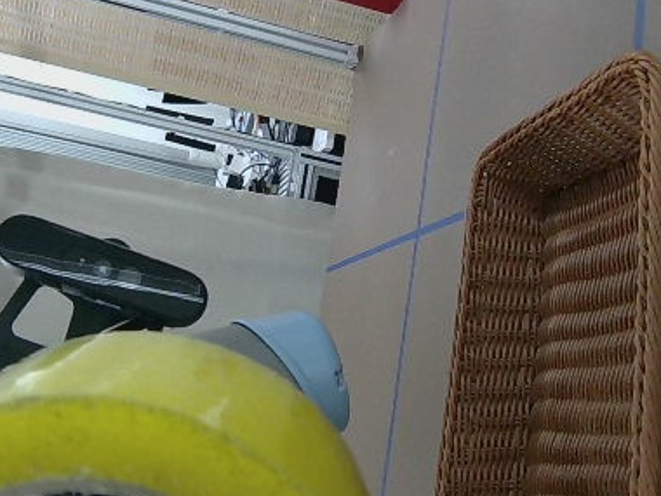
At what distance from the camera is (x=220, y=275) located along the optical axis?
187.9 cm

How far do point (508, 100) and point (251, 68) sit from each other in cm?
117.1

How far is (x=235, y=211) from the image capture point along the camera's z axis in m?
1.928

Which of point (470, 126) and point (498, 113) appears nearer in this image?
point (498, 113)

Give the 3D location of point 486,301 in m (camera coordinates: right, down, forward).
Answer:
(0.127, 0.044, 0.669)

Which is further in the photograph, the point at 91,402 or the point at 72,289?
the point at 72,289

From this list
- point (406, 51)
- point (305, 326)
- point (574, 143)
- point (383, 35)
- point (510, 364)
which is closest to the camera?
point (305, 326)

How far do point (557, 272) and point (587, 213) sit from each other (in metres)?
0.053

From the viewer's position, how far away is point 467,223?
68.9 centimetres

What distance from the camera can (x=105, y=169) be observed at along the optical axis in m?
1.879

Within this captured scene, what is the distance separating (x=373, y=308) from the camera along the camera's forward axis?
1088mm

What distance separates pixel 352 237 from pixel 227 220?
2.376 ft

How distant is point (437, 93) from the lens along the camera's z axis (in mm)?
1012

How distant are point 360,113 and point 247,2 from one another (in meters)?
0.629

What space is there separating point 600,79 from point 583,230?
5.35 inches

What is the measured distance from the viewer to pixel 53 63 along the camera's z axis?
5.969ft

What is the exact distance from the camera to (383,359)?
1.013m

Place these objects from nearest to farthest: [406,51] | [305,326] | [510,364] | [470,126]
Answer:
[305,326] → [510,364] → [470,126] → [406,51]

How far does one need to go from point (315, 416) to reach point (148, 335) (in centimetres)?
3.5

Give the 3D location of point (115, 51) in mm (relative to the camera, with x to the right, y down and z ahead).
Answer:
(-500, -458, 1828)

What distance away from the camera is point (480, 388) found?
650 mm

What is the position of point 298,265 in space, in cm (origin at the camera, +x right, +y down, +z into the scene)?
(-7.8, 4.2, 193.0)

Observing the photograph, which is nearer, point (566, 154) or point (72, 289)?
point (72, 289)
